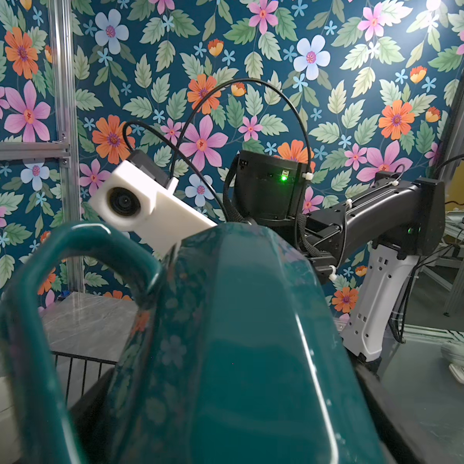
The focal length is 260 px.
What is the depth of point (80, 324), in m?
0.688
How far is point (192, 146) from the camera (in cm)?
71.0
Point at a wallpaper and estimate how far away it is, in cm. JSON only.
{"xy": [365, 63], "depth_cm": 64.0}
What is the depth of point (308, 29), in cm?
62.4
